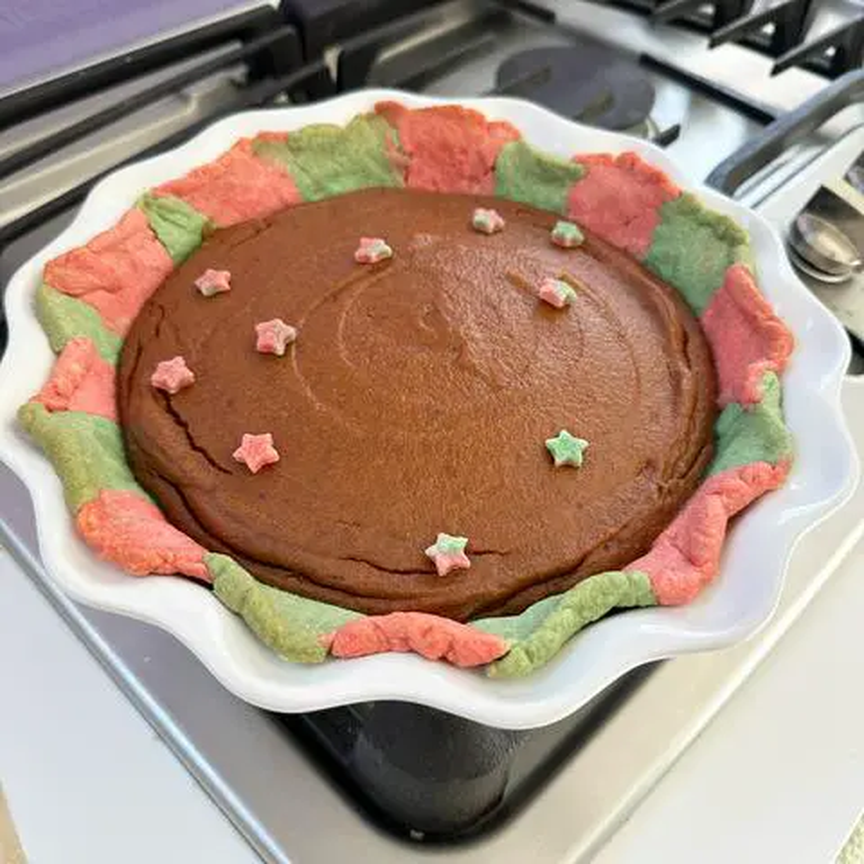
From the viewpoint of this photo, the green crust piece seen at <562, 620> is 45.4 centimeters away.
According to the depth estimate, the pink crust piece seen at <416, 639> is 44.5 centimeters from the camera.
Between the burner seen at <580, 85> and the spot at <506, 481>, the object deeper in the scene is the burner seen at <580, 85>.
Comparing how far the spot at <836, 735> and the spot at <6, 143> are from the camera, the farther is the spot at <6, 143>.
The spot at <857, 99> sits 78.2 centimeters from the camera.
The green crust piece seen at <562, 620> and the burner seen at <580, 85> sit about 40.8 centimeters from each other.
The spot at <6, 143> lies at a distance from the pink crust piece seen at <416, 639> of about 40.2 centimeters.
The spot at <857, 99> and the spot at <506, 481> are 39.2 centimeters apart.
